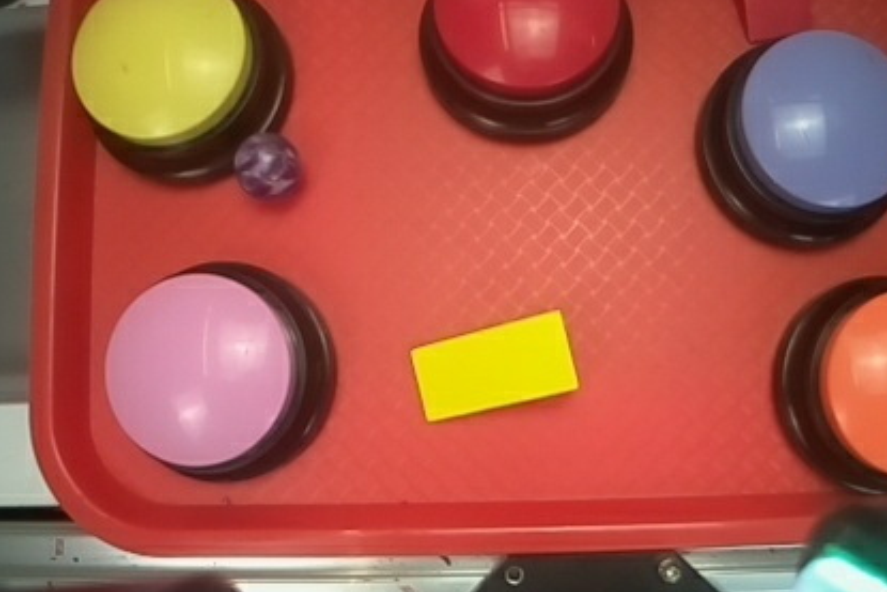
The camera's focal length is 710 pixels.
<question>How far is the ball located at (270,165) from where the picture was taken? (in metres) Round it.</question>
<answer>0.26 metres.</answer>
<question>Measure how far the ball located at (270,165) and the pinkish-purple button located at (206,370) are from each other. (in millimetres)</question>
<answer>79 millimetres.</answer>
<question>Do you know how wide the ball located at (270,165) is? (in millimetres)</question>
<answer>25 millimetres.</answer>
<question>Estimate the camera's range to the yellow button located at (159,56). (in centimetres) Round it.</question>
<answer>25 centimetres.</answer>
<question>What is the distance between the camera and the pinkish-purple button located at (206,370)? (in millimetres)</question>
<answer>249 millimetres.</answer>
